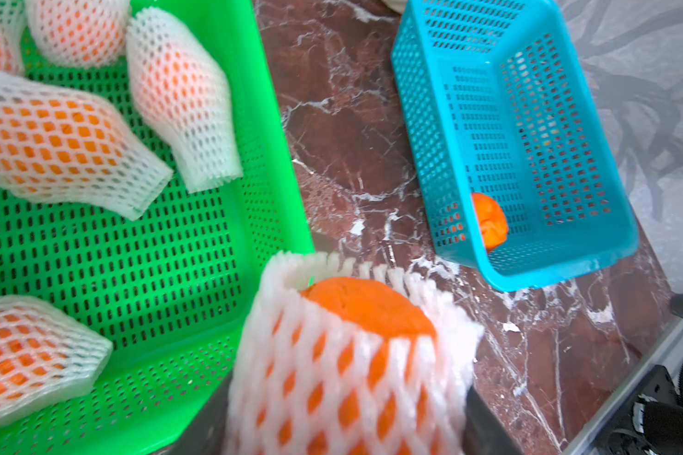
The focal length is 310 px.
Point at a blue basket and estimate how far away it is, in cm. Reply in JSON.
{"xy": [499, 110], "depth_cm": 49.6}
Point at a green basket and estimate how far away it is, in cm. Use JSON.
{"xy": [155, 279], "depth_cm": 26.6}
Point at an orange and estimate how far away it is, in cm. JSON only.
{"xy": [490, 216], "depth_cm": 34.0}
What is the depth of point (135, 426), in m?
0.170
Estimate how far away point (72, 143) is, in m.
0.210
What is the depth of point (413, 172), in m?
0.408
